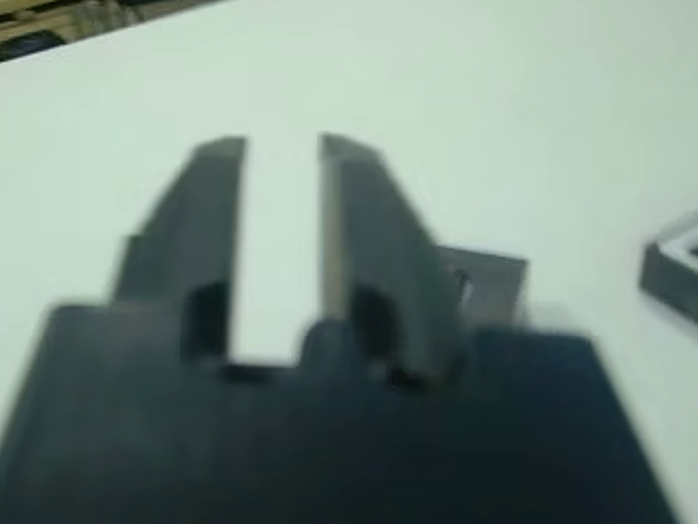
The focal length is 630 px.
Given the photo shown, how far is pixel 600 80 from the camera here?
396mm

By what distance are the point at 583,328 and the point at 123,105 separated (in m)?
0.361

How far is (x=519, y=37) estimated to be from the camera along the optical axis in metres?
0.464

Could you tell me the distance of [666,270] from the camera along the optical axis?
0.788ft

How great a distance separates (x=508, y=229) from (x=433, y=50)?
8.80 inches

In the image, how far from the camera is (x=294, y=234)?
0.309m

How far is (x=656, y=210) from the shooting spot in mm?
292

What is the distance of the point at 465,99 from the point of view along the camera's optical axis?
0.398 meters

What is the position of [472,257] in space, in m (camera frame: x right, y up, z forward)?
(0.045, 0.002, 0.242)

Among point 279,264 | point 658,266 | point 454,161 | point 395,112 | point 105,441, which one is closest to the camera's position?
point 105,441

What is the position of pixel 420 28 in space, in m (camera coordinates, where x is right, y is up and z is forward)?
(0.058, 0.188, 0.503)

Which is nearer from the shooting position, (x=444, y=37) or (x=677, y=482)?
(x=677, y=482)

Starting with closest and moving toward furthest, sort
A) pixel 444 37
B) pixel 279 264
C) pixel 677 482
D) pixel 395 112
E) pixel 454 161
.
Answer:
pixel 677 482
pixel 279 264
pixel 454 161
pixel 395 112
pixel 444 37

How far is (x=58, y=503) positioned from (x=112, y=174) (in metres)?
0.363

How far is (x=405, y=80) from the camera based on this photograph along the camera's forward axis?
1.411 ft

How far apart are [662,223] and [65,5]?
2.656m

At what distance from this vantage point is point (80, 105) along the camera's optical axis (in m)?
0.467

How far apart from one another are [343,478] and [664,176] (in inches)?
12.08

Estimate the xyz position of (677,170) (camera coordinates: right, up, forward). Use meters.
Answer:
(0.154, 0.044, 0.313)

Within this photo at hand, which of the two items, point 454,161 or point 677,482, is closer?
point 677,482

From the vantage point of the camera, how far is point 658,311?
0.248 meters

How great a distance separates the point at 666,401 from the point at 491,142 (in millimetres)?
176

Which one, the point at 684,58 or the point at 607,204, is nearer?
the point at 607,204
